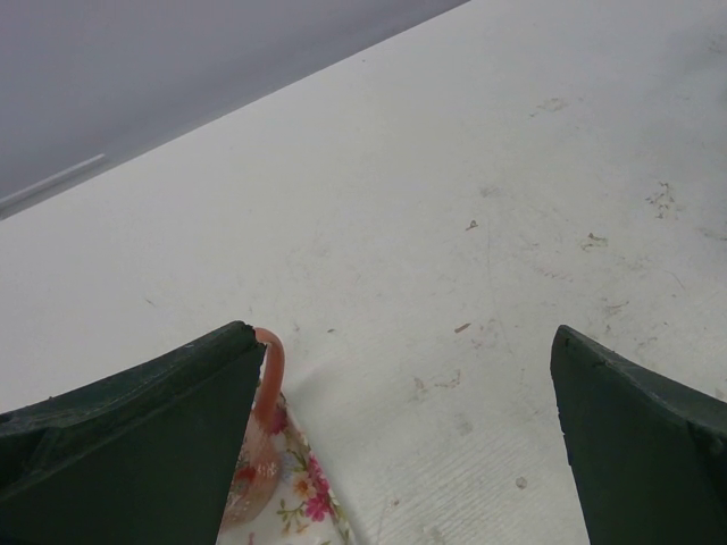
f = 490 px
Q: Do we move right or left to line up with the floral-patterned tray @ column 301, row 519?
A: Left!
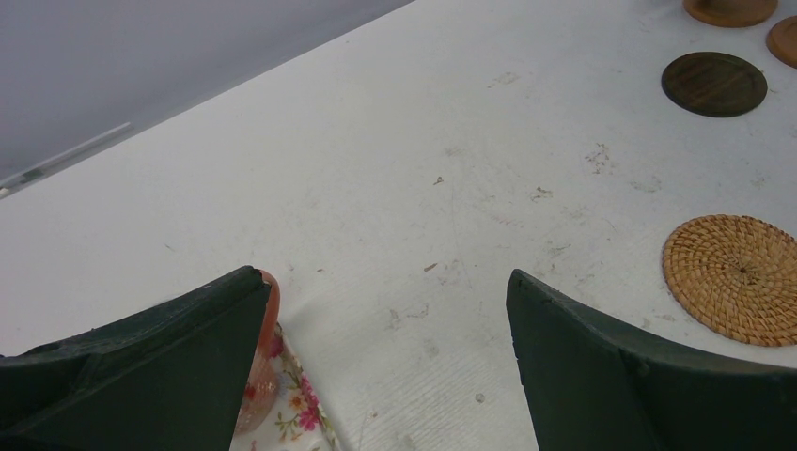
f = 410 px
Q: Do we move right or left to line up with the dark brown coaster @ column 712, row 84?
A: Right!
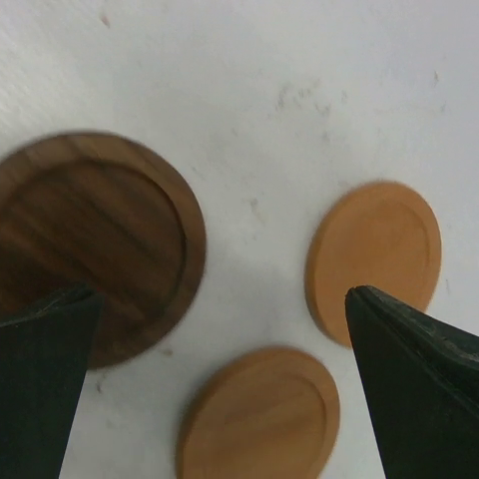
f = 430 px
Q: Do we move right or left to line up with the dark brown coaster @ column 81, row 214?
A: Left!
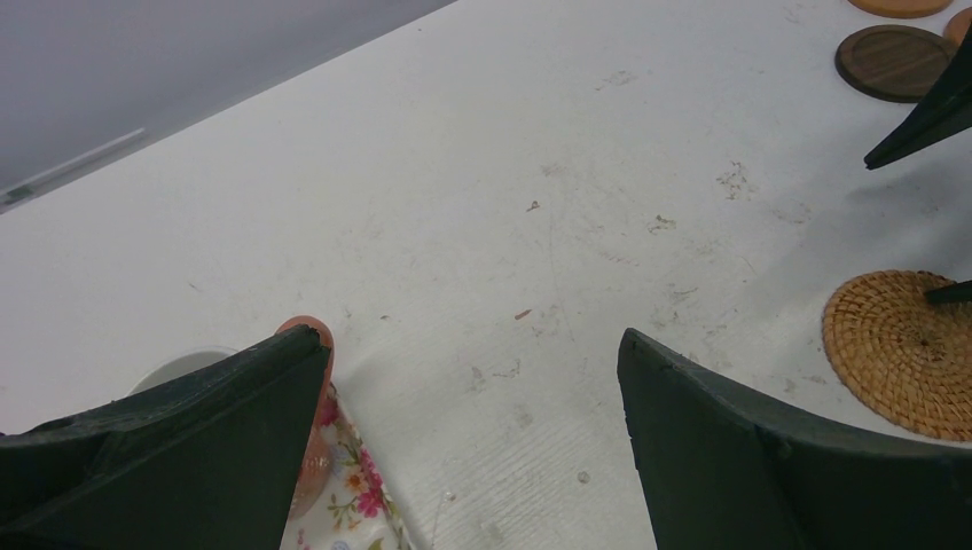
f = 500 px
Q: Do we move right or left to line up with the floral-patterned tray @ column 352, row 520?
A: Left!
